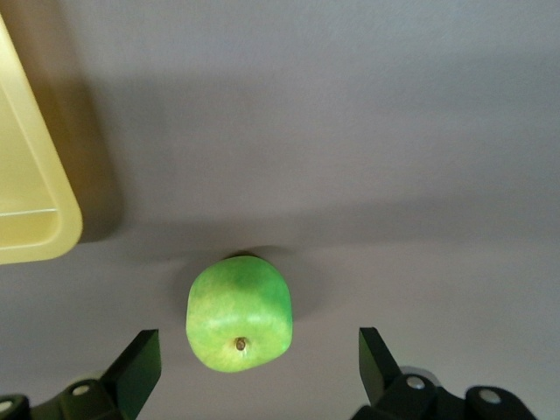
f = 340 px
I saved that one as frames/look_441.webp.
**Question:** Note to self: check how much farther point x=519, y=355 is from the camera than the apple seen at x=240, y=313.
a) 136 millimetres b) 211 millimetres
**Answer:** a

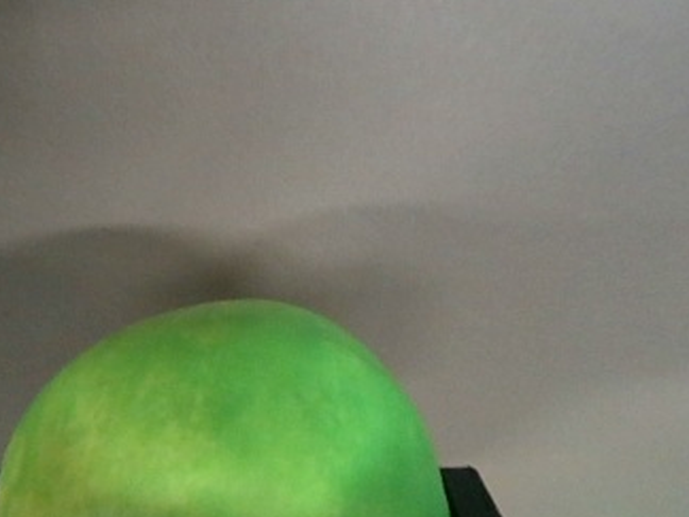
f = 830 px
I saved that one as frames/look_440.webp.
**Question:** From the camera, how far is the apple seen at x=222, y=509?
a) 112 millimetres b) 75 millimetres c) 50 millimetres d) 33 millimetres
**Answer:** a

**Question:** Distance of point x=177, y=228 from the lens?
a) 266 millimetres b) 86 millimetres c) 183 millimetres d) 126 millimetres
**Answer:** c

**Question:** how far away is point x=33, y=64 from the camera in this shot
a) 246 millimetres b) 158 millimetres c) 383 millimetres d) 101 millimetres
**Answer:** b

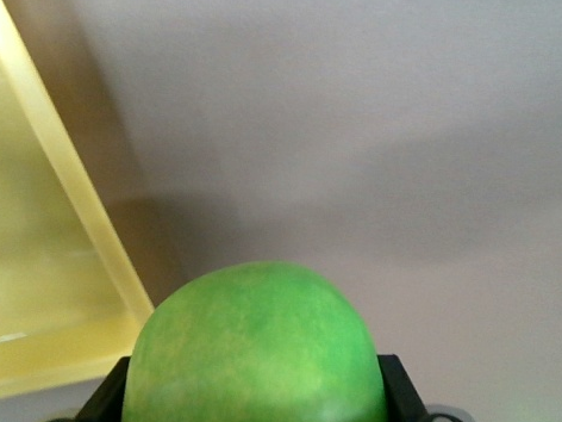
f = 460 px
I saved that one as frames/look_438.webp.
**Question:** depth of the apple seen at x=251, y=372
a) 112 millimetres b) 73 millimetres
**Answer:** a

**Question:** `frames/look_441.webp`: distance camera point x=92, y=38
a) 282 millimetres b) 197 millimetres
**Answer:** b

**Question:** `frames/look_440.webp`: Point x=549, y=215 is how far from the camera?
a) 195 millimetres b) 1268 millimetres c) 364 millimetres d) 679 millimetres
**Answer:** a

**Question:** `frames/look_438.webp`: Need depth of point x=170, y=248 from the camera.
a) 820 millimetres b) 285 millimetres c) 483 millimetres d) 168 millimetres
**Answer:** b

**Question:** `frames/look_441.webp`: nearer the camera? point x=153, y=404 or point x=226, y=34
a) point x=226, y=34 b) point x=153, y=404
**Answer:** a

